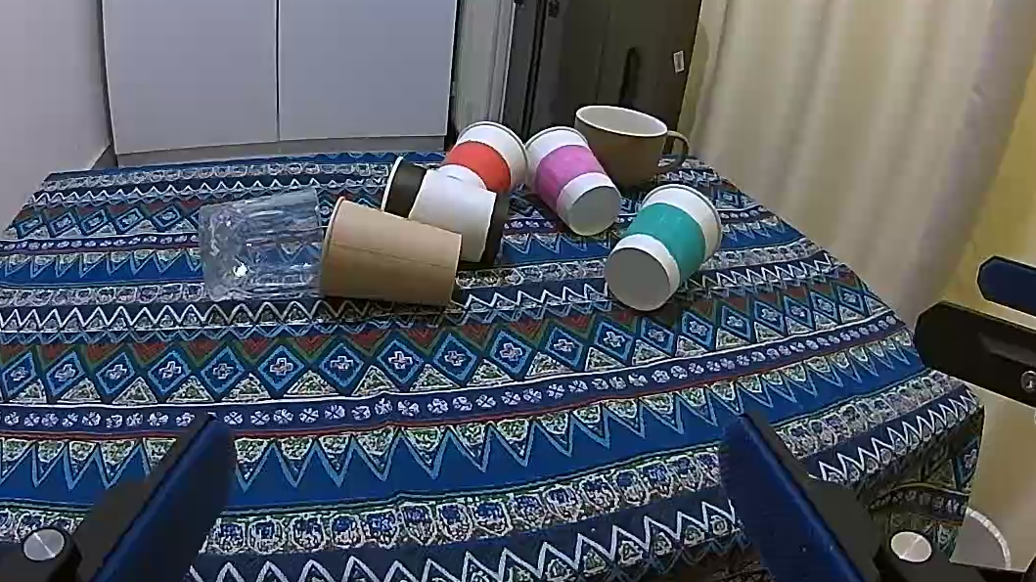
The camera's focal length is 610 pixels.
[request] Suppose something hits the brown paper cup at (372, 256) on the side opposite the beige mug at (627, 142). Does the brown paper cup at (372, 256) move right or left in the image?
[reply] right
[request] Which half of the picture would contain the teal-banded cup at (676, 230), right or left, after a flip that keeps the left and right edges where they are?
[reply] right
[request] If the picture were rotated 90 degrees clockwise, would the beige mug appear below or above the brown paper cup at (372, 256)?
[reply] below
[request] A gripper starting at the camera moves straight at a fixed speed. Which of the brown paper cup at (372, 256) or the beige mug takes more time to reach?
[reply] the beige mug
